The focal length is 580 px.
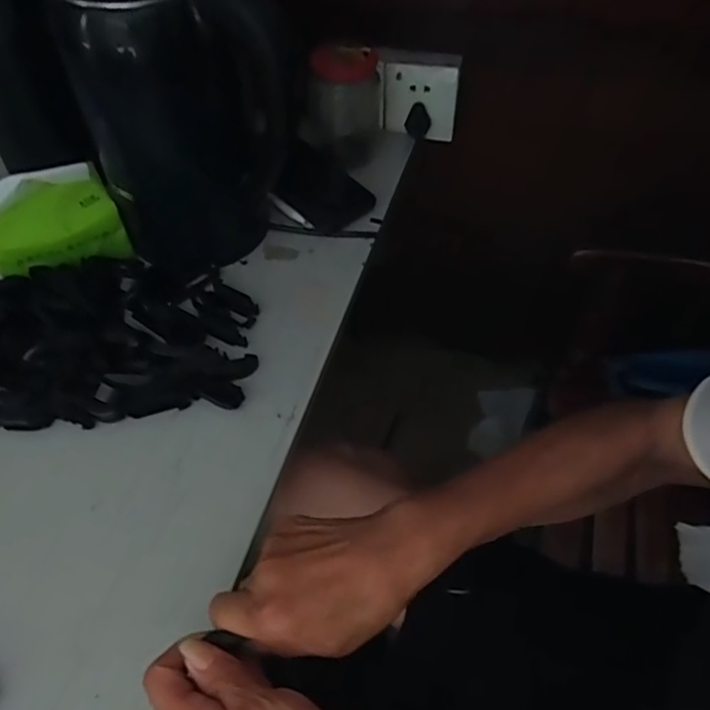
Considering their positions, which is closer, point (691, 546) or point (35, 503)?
point (35, 503)

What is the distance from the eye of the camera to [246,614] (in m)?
0.307

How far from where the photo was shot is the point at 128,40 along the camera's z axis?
432mm

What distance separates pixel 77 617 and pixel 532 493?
1.033ft

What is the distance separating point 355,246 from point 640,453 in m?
0.345

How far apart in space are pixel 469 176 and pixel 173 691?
0.670m

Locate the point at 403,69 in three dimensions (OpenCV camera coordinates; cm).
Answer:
(5.5, -32.2, 66.6)

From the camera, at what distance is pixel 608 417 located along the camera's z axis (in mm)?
397

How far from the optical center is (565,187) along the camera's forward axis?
2.399 ft

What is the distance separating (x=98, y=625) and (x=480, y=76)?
2.003 ft

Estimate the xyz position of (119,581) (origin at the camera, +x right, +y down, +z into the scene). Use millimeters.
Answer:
(-167, 161, 399)

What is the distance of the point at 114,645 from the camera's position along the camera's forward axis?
37.3cm

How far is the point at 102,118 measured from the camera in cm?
48.5

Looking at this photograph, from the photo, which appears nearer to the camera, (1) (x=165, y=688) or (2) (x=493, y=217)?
(1) (x=165, y=688)

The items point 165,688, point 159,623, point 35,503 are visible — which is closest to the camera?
point 165,688

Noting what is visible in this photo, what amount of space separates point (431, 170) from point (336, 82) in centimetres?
21.0

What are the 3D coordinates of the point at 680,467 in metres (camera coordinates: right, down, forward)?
(0.211, 0.074, 0.377)

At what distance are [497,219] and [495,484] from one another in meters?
0.553

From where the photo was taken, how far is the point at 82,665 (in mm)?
364

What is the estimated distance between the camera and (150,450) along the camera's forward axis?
45.5cm

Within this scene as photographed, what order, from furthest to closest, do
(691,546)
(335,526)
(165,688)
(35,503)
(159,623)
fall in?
(691,546), (35,503), (159,623), (335,526), (165,688)

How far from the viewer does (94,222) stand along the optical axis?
538 mm

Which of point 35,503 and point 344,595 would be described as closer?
point 344,595
